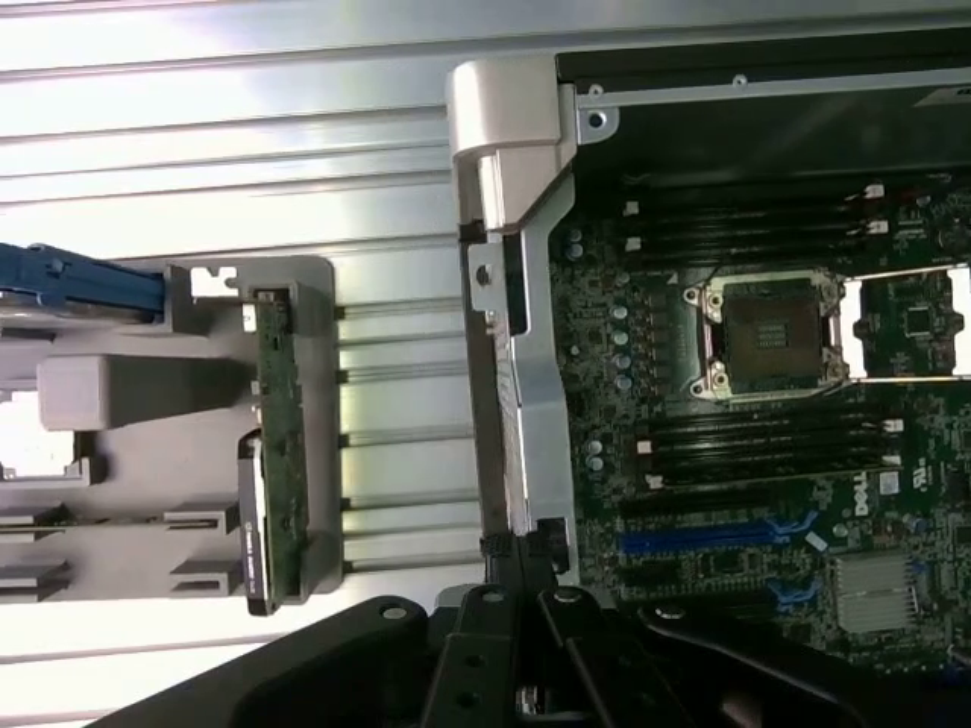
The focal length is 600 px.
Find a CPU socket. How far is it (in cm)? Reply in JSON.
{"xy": [769, 325], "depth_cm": 35.4}
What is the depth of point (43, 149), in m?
0.37
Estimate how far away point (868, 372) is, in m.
0.35
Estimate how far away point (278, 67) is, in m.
0.36
